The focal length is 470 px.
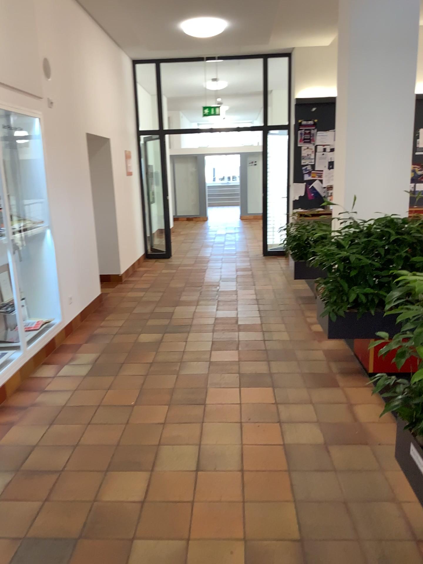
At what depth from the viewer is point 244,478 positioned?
8.23 feet

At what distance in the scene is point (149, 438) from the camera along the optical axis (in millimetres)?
2908

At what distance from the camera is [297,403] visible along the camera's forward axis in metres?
3.28

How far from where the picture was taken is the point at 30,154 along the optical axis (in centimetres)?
432

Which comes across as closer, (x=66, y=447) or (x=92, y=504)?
(x=92, y=504)

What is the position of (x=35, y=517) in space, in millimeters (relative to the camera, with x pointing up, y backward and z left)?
(-1168, -2260, 846)

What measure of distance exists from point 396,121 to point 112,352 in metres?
3.30

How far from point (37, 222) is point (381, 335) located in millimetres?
3255

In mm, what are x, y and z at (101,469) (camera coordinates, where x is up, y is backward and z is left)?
(-1082, -2619, 611)

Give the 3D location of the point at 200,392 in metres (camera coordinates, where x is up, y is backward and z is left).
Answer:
(-0.87, -3.49, 0.08)

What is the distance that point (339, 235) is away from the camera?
12.0ft

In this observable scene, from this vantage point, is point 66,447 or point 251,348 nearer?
point 66,447

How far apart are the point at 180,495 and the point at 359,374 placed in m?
1.86

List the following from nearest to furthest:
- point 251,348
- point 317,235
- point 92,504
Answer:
point 92,504 → point 317,235 → point 251,348

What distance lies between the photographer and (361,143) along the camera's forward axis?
4.22 m

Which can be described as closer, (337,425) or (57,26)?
(337,425)

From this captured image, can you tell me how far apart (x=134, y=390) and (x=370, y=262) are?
2.00 meters

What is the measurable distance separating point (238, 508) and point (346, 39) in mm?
3801

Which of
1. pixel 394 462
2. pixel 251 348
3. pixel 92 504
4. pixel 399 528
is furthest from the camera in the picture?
pixel 251 348

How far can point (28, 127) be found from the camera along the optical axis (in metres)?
4.28

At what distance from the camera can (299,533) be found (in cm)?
212

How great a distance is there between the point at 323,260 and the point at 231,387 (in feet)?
4.03

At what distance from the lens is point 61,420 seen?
10.3ft
